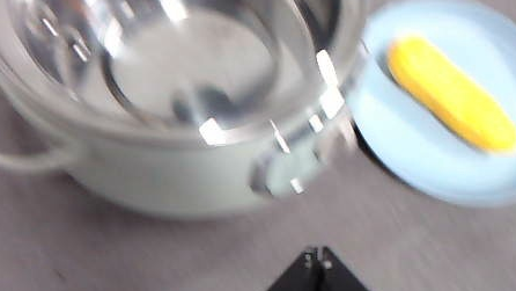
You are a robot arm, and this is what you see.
Query: Does the corn measure under 32 millimeters across?
(1) Yes
(2) No
Result: 2
Query: Could you check if the corn is to the left or right of the steamer in this image?
(1) left
(2) right
Result: 2
Query: The steamer doesn't move, so does the corn have to travel farther from the camera or closer to the camera to get to it?
(1) closer
(2) farther
Result: 1
Query: To land on the corn, should the steamer move up or down on screen?
(1) down
(2) up
Result: 2
